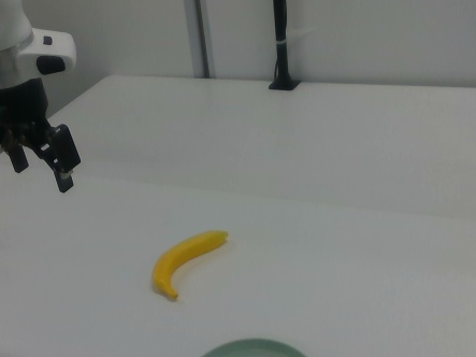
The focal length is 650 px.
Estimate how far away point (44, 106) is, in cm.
83.2
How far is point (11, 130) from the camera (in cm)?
85.7
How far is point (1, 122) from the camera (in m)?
0.819
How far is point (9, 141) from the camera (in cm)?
88.1
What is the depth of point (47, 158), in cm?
85.5
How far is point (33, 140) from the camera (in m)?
0.850
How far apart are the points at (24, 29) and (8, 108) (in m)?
0.099
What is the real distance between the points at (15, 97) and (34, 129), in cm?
5.3
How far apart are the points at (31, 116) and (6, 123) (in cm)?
3.2
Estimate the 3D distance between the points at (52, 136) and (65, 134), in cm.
1.8
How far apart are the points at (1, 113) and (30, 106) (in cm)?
3.6
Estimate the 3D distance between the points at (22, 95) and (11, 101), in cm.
1.5
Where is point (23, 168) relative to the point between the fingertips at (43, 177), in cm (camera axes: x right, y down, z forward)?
-3.4, -1.5, 2.1
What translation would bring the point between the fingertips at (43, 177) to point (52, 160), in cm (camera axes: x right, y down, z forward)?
2.6, -1.8, -6.6
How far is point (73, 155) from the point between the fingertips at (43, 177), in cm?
9.5
